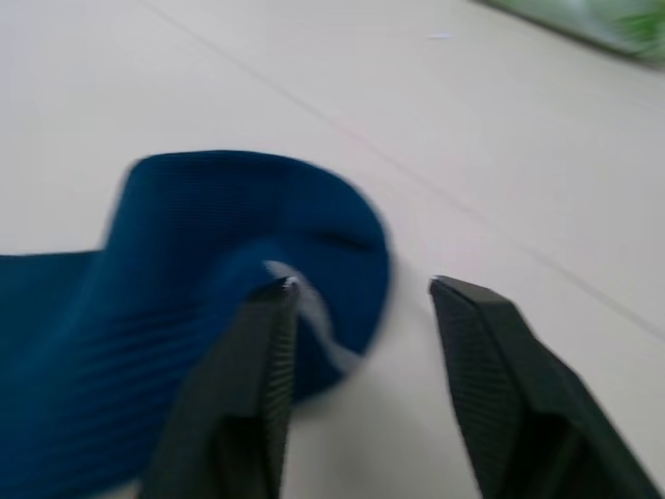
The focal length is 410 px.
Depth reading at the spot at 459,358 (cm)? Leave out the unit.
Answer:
8.0
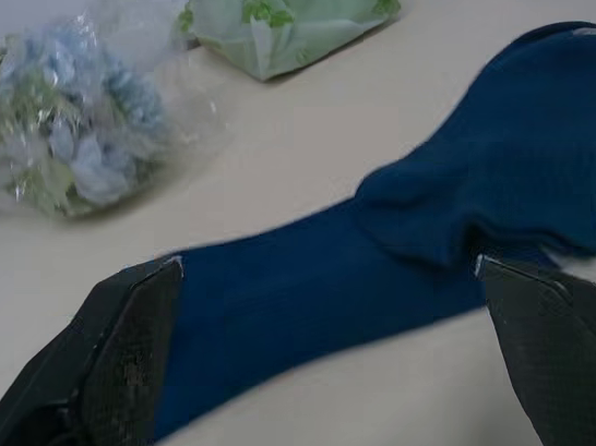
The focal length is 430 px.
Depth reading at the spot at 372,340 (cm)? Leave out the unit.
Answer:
15.9
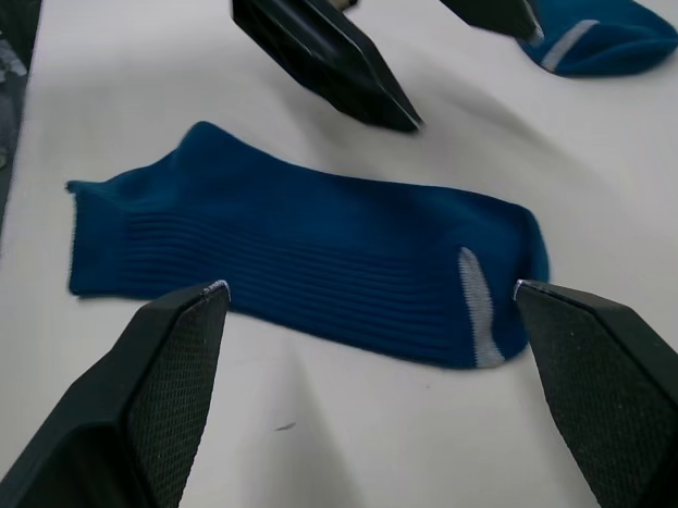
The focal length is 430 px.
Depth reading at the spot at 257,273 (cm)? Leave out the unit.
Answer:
16.4
